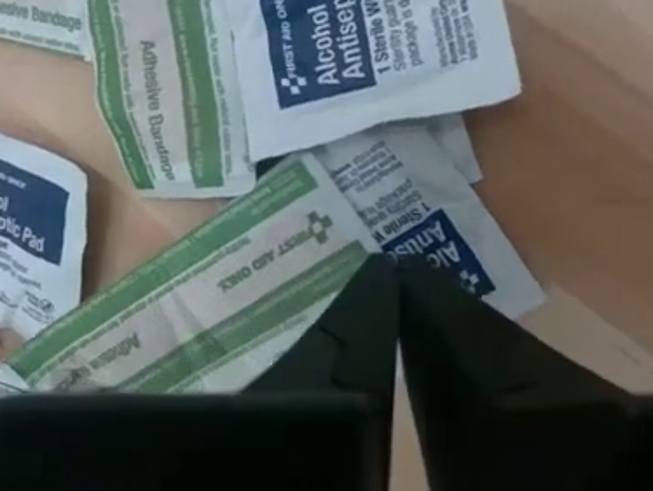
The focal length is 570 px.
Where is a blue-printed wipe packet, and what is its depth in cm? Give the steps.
Location: (11, 187)
Edge pixels: (10, 138), (10, 327)
Apparent span = 327 - 138 = 189 px
True span ≈ 4.8 cm
Depth = focal length · true span / apparent span = 570 · 4.8 / 189 = 14.5 cm
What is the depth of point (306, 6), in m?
0.105
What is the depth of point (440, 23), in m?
0.098
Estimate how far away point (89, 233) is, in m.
0.131
